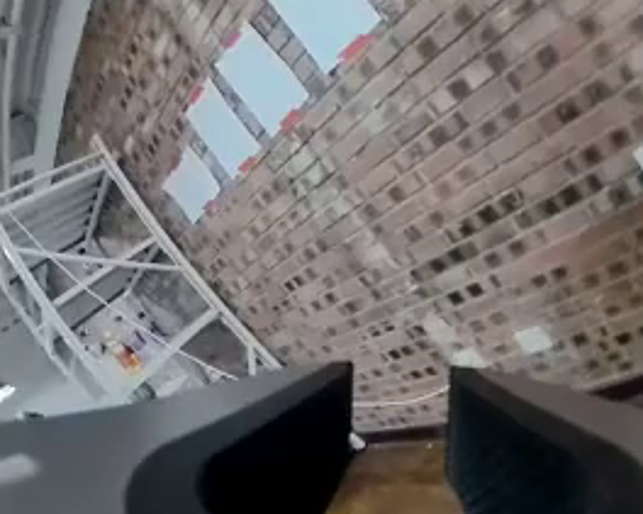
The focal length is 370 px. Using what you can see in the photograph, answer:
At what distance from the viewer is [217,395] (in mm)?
87

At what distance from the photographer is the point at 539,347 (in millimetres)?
1008

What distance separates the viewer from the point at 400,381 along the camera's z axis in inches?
56.30

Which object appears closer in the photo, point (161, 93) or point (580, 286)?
point (580, 286)

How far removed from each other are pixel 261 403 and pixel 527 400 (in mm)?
62

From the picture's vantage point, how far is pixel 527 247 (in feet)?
2.811

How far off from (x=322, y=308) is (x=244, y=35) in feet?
3.202

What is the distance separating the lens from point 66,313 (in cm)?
214.0

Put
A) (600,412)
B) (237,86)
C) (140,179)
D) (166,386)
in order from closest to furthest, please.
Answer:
(600,412) < (237,86) < (140,179) < (166,386)

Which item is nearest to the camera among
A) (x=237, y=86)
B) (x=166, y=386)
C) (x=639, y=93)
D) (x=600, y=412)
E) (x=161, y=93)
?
(x=600, y=412)

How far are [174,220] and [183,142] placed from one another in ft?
1.421

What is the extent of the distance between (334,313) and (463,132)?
2.757 feet

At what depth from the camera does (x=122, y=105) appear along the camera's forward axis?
1.461m

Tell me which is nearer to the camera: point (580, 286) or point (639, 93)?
point (639, 93)

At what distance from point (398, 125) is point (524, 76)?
0.334 metres

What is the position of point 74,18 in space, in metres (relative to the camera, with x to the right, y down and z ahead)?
(-1.190, -1.009, 1.364)

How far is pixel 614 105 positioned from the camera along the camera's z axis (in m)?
0.566

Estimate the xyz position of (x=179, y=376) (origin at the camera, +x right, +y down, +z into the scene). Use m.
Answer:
(-0.995, 0.837, 2.583)

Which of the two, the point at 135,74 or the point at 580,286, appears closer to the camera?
the point at 580,286

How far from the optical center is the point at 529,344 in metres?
1.021

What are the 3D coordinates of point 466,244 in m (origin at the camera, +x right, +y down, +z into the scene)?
(0.390, -0.025, 0.950)

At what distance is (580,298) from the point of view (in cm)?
84.9

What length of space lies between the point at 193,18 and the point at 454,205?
1.000 metres
